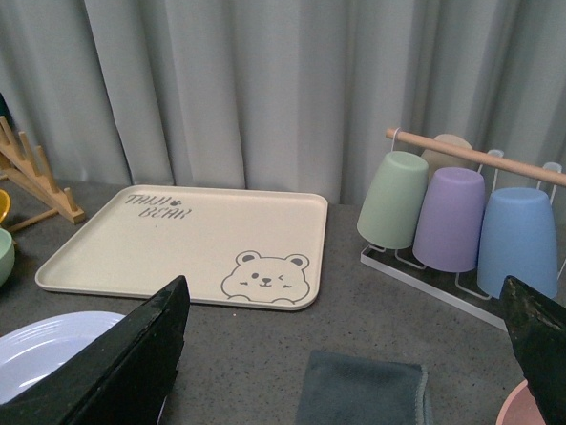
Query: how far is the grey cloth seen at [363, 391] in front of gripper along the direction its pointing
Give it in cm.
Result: Close to 14.5 centimeters.
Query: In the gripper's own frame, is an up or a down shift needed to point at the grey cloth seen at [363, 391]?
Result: Move the gripper down.
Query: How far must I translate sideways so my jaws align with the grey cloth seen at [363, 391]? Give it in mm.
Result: Close to 46 millimeters right.
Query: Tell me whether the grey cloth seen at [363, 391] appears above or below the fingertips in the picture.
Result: In the picture, the grey cloth seen at [363, 391] is below the fingertips.
